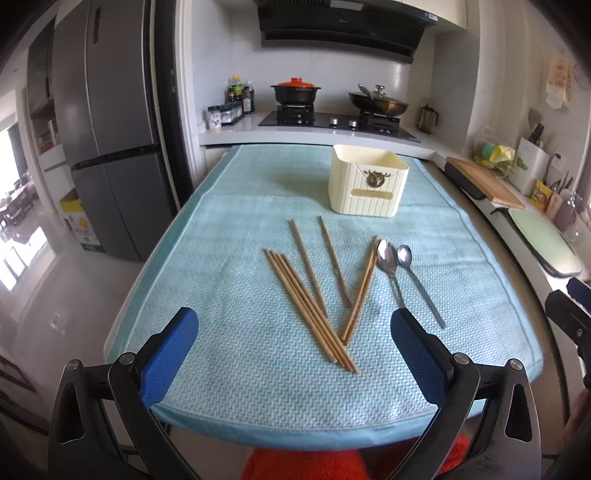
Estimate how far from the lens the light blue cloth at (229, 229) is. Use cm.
46
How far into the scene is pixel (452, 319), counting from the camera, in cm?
30
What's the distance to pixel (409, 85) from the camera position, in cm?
106
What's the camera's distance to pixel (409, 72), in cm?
100
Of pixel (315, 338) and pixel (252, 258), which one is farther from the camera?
pixel (252, 258)
